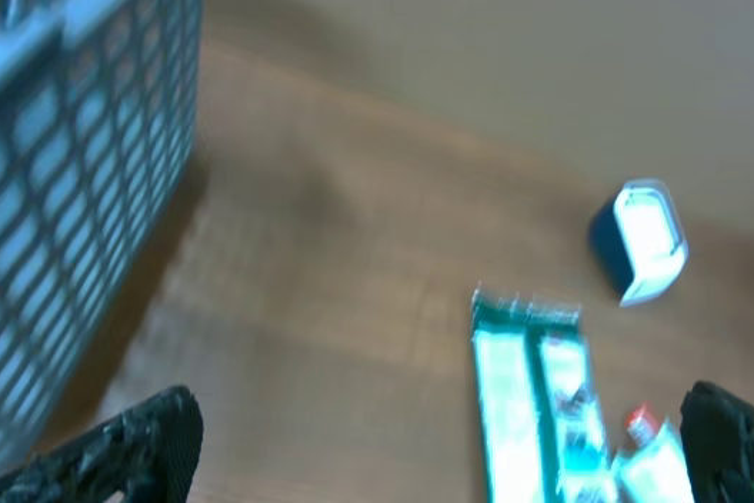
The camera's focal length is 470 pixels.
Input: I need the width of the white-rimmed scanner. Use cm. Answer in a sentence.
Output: A gripper closing on the white-rimmed scanner needs an opening of about 10.9 centimetres.
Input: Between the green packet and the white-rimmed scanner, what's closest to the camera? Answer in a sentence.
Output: The green packet and the white-rimmed scanner differ in depth, and the closer of them is the green packet.
